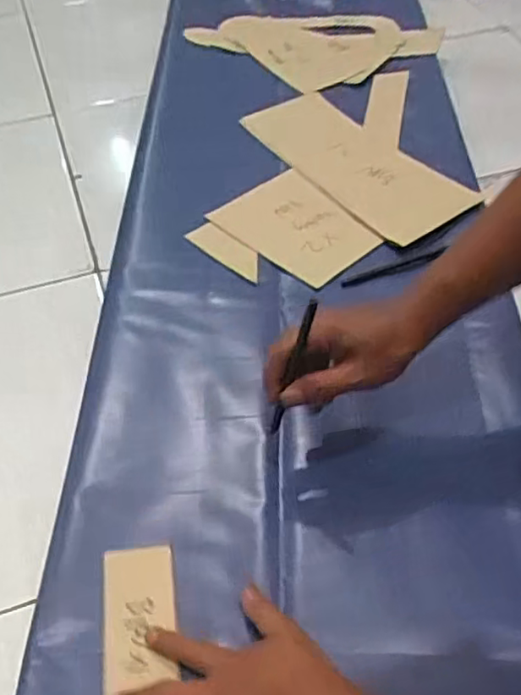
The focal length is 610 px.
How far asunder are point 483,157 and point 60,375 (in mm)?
853

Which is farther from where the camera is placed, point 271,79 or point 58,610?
point 271,79

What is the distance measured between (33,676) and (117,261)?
1.473ft

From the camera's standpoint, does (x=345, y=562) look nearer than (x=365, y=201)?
Yes

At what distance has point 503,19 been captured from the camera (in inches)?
46.54

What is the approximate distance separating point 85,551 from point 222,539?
0.116 metres

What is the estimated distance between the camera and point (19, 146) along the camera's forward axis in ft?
3.383

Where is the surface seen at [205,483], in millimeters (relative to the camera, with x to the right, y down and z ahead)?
(-50, 125, 539)

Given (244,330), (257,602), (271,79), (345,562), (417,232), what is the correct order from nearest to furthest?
(257,602) < (345,562) < (244,330) < (417,232) < (271,79)

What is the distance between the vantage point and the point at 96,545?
0.501 metres

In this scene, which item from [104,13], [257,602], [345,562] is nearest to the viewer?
[257,602]

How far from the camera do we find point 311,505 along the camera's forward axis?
524mm

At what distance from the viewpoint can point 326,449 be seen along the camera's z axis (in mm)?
563

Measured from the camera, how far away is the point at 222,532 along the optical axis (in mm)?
512

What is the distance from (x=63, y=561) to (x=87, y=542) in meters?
0.024

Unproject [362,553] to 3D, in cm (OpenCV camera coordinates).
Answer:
(8.7, 17.6, 49.5)

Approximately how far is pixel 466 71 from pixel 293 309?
668 millimetres

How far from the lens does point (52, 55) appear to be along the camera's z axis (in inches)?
56.71

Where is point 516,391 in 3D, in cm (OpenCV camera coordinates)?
(25.2, 4.5, 59.1)

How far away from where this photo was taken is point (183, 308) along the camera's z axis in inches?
27.30

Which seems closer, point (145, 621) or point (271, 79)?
point (145, 621)

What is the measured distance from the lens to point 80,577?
48.5 centimetres

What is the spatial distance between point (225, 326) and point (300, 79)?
1.807ft
